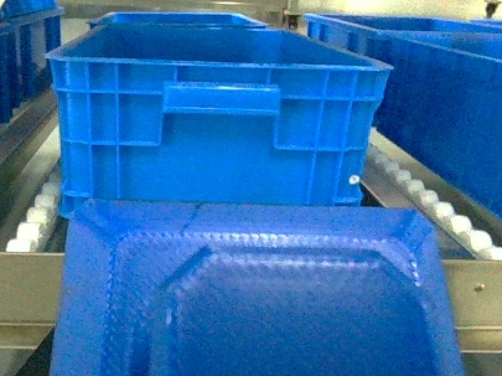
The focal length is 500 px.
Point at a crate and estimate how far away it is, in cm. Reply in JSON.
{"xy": [166, 106], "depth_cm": 43.8}
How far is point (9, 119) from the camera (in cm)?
80.7
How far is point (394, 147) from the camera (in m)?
0.88
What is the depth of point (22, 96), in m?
0.96
